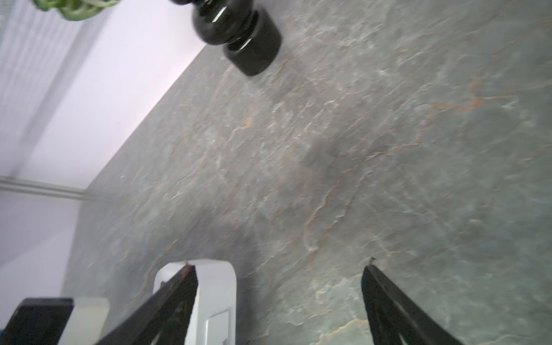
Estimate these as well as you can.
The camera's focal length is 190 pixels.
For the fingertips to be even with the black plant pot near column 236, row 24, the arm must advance 23.8 centimeters.
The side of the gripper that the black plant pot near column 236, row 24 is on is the left.
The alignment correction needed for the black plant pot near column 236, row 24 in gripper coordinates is 5.5 centimeters left and 13.1 centimeters up.
